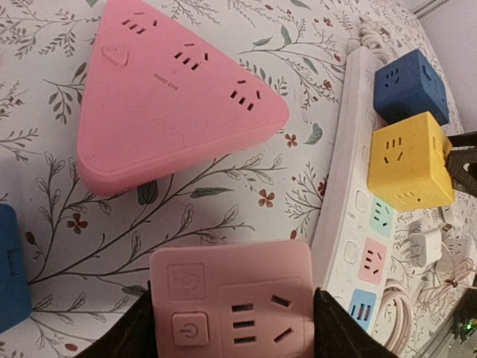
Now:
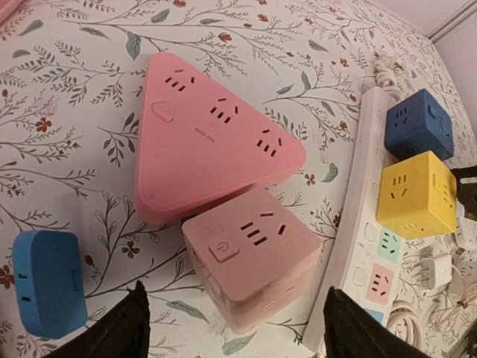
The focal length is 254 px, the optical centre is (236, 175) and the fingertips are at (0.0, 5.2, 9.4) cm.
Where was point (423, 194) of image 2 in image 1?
[423, 158]
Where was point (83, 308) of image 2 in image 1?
[25, 296]
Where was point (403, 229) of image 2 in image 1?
[397, 199]
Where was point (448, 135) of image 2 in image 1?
[443, 100]
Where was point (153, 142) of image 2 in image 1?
[100, 90]
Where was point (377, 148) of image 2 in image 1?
[366, 109]
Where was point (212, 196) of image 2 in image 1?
[174, 155]
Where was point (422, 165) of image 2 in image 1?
[420, 126]
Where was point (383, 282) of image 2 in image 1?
[376, 259]
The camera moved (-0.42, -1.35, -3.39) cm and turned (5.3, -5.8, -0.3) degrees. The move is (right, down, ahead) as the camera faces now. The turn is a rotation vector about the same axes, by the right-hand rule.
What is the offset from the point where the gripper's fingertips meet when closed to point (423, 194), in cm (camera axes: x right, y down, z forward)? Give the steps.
In image 1: (423, 158)
Lens distortion: large, but it has little effect on this depth
Without the rotation = (423, 158) rotated by (-5.3, 5.8, 0.3) degrees = (466, 182)
Parallax in x = 466 - 423 = 43 px
Pixels from centre = 466 - 236 = 230 px
Depth = (focal length · move right - pixels from centre · move ahead) / parallax = (254 · (-0.42) - 230 · (-3.39)) / 43 = (-106.68 - (-779.7)) / 43 = 673.02 / 43 = 15.7 cm
Right of the camera ≈ 14.1 cm
Down from the camera ≈ 1.4 cm
Offset = (right, down, depth) - fingertips = (14.1, 1.4, 15.7) - (0.0, 5.2, 9.4) = (14.1, -3.8, 6.3) cm
Is that point where the fingertips would close? no
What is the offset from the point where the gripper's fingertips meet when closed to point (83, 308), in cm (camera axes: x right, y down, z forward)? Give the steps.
In image 1: (25, 296)
Lens distortion: too large to triangulate
Depth by eye ≈ 13.3 cm
Right of the camera ≈ -10.3 cm
Down from the camera ≈ 8.9 cm
Offset = (right, down, depth) - fingertips = (-10.3, 8.9, 13.3) - (0.0, 5.2, 9.4) = (-10.3, 3.7, 3.9) cm
Is that point where the fingertips would close? no
